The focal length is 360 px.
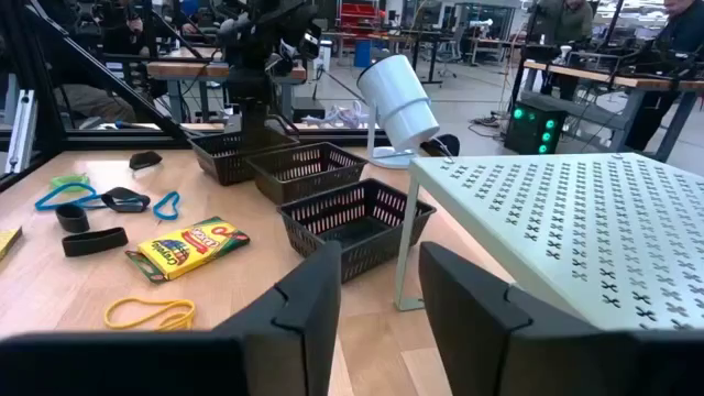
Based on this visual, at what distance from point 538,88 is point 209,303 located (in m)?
3.97

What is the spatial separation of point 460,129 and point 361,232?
3416 mm

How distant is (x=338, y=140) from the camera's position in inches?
30.69

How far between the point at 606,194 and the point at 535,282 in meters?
0.13

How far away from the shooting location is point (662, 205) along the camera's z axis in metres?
0.23

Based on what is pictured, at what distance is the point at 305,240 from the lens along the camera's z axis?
0.39 meters

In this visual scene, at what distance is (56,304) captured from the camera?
321 mm

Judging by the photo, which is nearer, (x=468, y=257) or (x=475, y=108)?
(x=468, y=257)

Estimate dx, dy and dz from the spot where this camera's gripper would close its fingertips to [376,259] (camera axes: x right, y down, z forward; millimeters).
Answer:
(18, 49, 285)

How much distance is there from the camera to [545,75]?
3.45 metres

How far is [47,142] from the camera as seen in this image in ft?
2.10

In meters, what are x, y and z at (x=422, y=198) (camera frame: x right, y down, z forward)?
(0.115, 0.001, 0.569)

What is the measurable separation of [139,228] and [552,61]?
3980mm

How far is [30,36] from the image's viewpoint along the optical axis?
56.7 centimetres

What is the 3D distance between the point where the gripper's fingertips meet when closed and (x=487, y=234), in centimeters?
9.8

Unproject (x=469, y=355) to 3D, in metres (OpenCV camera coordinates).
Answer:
(0.025, 0.033, 0.073)

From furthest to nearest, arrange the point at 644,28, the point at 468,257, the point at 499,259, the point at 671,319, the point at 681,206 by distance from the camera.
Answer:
the point at 644,28, the point at 468,257, the point at 681,206, the point at 499,259, the point at 671,319

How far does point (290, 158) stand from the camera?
59.1 centimetres

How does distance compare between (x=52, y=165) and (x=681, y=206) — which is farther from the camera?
(x=52, y=165)

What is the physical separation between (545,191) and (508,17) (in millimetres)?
5274

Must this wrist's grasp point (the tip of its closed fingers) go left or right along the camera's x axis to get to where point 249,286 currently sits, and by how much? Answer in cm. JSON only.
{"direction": "left", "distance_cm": 11.3}

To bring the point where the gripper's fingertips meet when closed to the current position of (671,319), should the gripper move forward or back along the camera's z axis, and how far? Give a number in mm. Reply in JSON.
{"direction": "forward", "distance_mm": 24}

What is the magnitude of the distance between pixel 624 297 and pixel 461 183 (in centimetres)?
11.5

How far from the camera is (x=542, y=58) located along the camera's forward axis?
3.46 metres

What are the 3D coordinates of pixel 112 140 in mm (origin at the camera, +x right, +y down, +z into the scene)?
(-454, -110, 678)

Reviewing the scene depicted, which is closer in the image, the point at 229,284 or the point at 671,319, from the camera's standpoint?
the point at 671,319

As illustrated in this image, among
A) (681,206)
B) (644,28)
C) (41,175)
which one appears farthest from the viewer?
(644,28)
